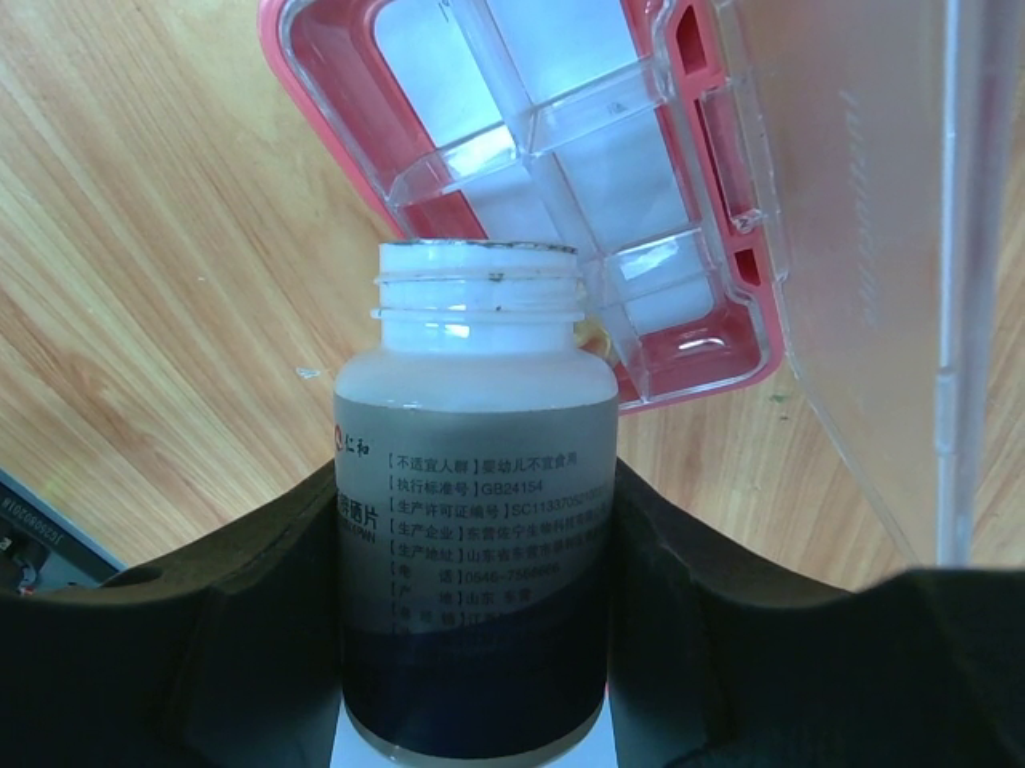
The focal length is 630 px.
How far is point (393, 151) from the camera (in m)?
0.12
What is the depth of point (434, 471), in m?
0.09
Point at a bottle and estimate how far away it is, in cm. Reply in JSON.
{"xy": [474, 423], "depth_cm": 9.1}
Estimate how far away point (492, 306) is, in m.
0.10
